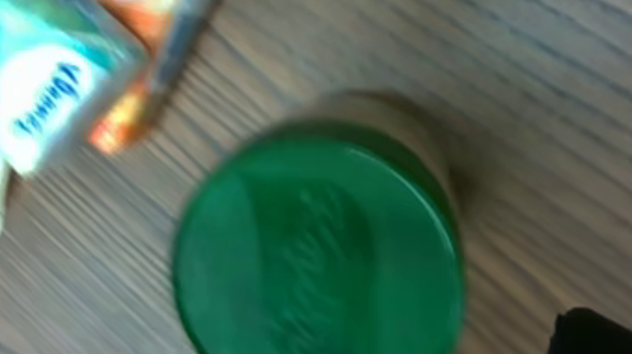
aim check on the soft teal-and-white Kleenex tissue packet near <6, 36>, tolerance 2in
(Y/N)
N

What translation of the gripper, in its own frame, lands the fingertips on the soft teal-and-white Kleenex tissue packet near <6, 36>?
left: 2.9in, up: 0.8in, forward: 3.6in

